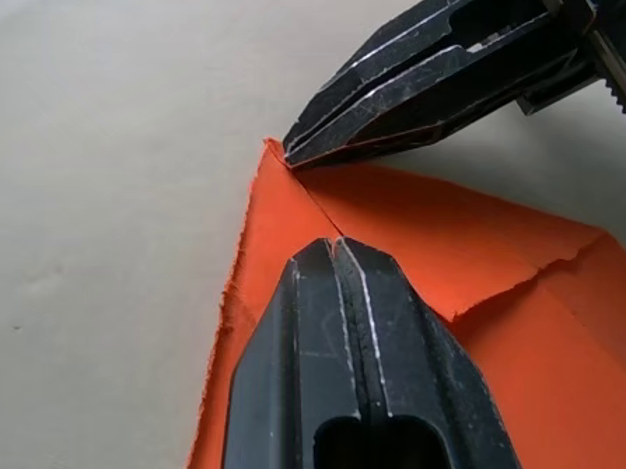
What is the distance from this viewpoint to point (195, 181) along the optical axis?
0.143m

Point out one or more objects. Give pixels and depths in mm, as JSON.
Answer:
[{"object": "paper", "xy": [502, 310], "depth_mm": 129}]

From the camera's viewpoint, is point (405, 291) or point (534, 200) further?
point (534, 200)

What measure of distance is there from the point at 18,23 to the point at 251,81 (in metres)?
0.077

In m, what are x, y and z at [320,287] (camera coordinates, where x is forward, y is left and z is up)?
(0.073, -0.001, -0.007)

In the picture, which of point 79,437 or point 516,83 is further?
point 516,83

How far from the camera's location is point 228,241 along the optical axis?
5.28 inches

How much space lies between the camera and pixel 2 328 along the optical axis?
4.56 inches

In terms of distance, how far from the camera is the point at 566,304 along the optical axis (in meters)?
0.134

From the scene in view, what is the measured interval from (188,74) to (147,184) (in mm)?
42

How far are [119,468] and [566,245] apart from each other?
11.8 centimetres

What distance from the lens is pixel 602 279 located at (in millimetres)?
142

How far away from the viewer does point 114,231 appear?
0.132 metres

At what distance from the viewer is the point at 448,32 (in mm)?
128

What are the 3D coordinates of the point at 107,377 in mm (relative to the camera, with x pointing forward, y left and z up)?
(114, 43, -30)

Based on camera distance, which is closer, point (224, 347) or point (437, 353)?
point (437, 353)

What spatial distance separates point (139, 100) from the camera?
0.512 ft
